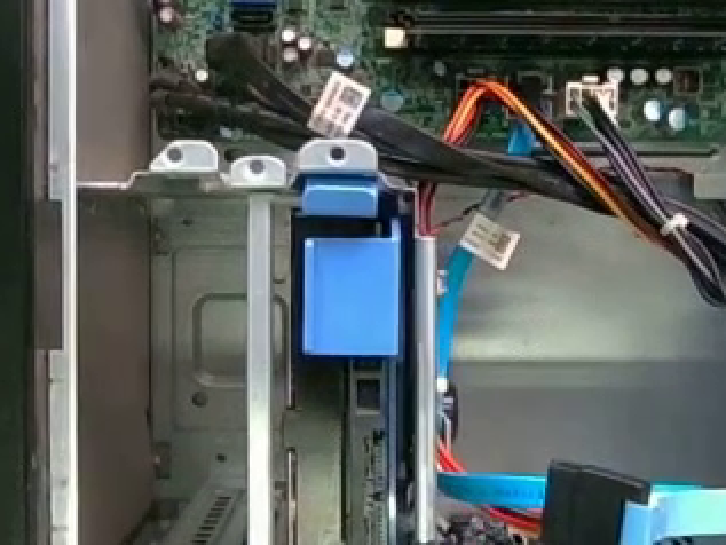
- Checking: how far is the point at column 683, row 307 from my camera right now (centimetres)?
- 36.1 centimeters
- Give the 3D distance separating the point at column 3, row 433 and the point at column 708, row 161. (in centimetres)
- 27.4 centimeters
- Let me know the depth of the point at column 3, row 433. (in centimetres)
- 19.0 centimeters
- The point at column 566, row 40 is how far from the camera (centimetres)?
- 31.5 centimeters
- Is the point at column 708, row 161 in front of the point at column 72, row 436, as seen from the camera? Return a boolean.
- False
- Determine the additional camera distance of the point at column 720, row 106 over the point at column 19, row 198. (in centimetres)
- 15.1 centimeters
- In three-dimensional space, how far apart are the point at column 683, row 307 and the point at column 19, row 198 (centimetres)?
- 26.6 centimeters
